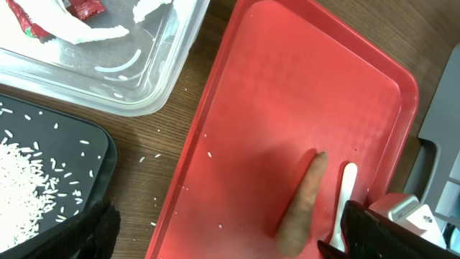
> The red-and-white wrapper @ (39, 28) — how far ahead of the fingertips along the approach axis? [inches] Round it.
4
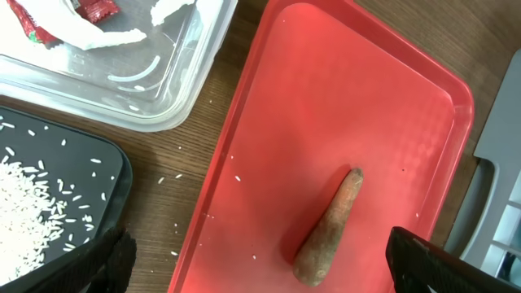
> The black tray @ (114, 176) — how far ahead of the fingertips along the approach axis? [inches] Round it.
4
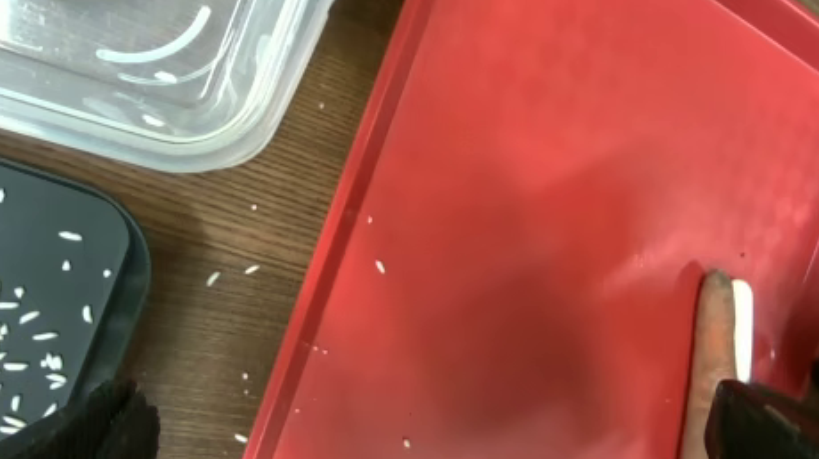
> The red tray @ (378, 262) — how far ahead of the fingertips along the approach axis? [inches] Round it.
5
